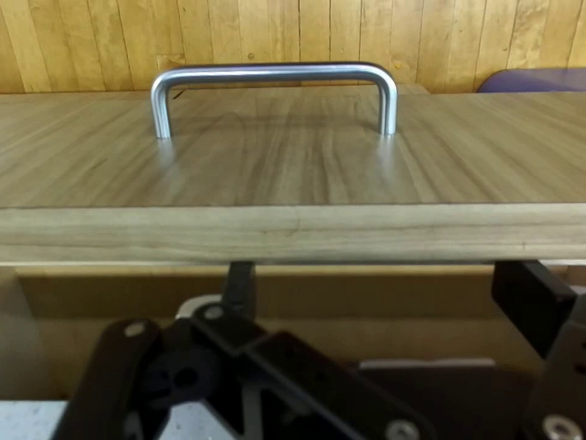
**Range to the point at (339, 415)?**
7.4 cm.

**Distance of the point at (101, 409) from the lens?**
8.4 cm.

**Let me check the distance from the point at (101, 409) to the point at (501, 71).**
94.0 cm.

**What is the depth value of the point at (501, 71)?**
85.5 cm.

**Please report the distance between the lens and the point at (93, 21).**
84.4 cm.

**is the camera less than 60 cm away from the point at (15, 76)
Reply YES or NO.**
NO.

